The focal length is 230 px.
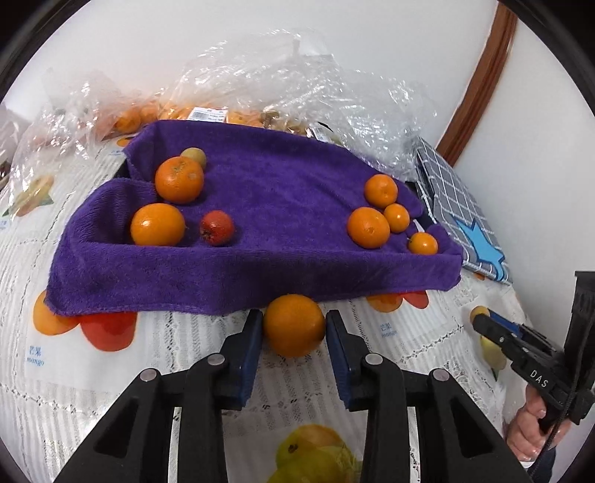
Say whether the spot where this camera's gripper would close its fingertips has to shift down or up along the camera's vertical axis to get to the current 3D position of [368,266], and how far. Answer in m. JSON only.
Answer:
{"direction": "up", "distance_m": 0.028}

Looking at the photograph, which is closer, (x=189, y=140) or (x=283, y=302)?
(x=283, y=302)

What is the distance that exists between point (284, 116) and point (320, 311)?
0.318 m

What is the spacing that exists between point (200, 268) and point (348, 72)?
0.366 metres

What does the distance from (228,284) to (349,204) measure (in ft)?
0.586

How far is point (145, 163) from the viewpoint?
163 millimetres

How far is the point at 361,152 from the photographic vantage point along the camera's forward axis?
301 mm

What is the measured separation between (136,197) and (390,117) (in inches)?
14.45

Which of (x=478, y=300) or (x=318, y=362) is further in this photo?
(x=478, y=300)

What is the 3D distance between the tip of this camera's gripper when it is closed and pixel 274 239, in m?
0.069

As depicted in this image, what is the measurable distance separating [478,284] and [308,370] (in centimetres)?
30.1

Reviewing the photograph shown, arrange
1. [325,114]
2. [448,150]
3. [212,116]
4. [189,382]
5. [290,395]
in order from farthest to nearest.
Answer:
[448,150] → [325,114] → [212,116] → [290,395] → [189,382]

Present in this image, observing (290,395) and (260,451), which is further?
(290,395)

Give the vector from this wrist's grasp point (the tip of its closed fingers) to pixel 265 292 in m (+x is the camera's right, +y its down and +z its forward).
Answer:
(-0.016, -0.014, 0.001)

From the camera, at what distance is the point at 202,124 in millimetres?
222

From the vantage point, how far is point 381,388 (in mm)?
62

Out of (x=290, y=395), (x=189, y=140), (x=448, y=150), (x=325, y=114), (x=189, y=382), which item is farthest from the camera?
(x=448, y=150)

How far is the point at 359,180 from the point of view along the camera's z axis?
0.305 m

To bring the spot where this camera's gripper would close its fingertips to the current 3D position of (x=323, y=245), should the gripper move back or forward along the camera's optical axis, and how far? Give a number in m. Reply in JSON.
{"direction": "forward", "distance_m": 0.061}

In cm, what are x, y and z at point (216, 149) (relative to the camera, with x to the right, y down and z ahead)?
(-9.1, -12.7, 23.7)

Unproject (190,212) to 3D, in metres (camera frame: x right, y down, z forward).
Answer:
(-0.082, -0.036, 0.166)

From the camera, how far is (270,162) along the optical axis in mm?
265

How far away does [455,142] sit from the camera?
0.501 metres

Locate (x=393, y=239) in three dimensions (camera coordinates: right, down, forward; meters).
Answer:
(0.108, -0.019, 0.233)

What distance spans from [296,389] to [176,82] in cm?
41.9

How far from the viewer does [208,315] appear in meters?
0.126

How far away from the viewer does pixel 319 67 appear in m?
0.307
